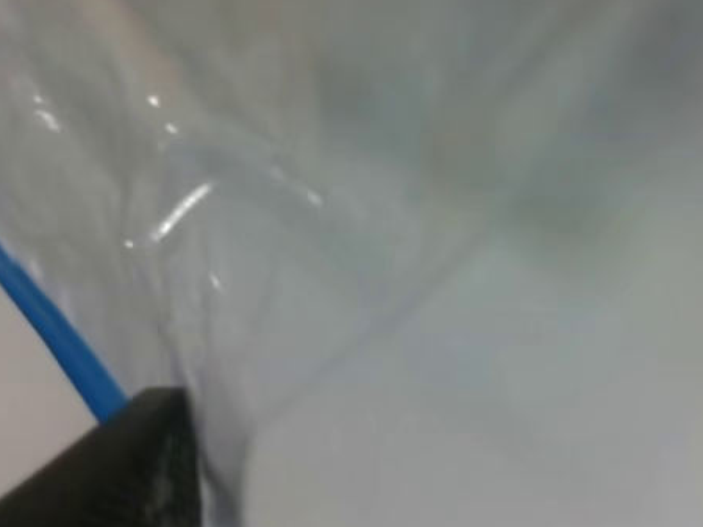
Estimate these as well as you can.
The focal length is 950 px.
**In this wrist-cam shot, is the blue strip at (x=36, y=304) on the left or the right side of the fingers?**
My answer: left.

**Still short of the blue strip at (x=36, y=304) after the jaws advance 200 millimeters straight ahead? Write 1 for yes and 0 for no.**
0

